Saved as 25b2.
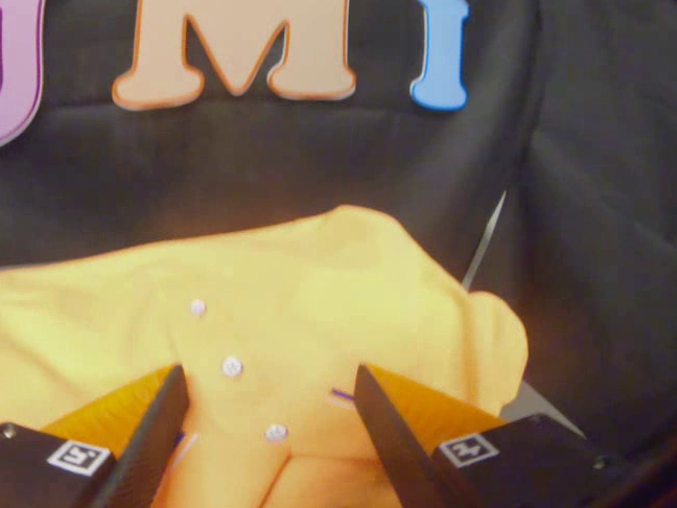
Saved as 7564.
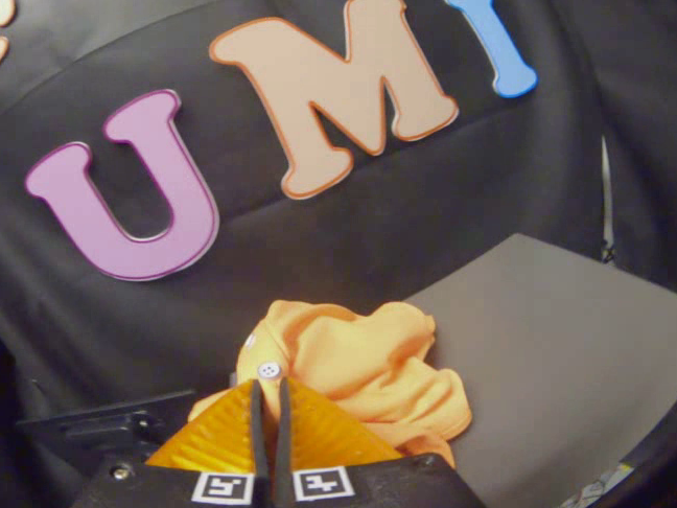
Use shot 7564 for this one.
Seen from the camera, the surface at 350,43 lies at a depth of 41.9 cm.
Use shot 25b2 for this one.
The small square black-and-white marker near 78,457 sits 5.2 cm from the camera.
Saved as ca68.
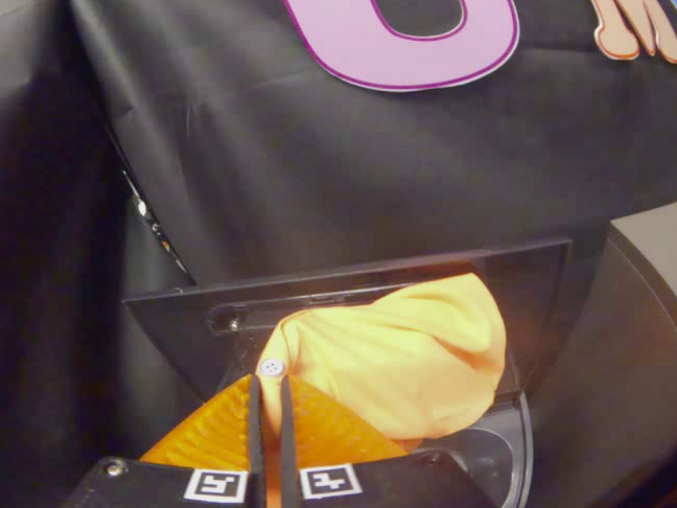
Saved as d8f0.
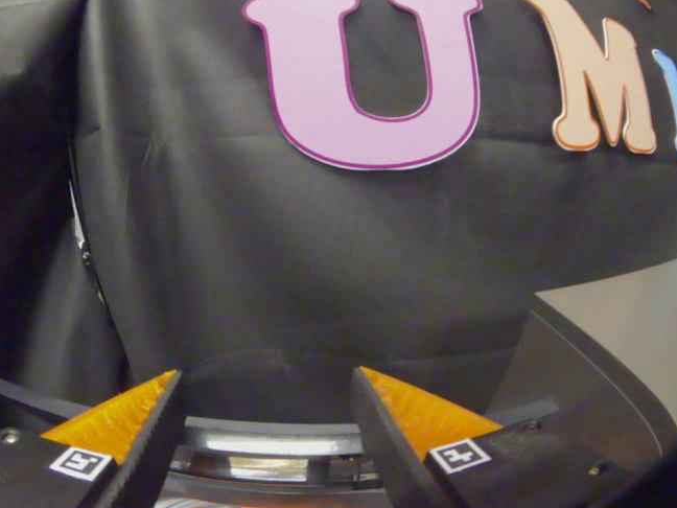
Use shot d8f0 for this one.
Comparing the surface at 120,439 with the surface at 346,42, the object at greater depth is the surface at 346,42.
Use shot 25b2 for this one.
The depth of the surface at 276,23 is 33.8 cm.
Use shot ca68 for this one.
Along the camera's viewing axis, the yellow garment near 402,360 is 14.6 cm out.
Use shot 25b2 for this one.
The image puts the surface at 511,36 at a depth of 57.9 cm.
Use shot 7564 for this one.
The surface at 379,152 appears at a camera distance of 49.8 cm.
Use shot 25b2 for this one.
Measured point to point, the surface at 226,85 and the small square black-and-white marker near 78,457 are 43.9 cm apart.
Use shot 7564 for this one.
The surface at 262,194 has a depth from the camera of 48.0 cm.
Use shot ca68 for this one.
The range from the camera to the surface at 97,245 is 31.8 cm.
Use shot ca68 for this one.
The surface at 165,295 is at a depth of 25.6 cm.
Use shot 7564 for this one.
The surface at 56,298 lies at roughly 43.2 cm from the camera.
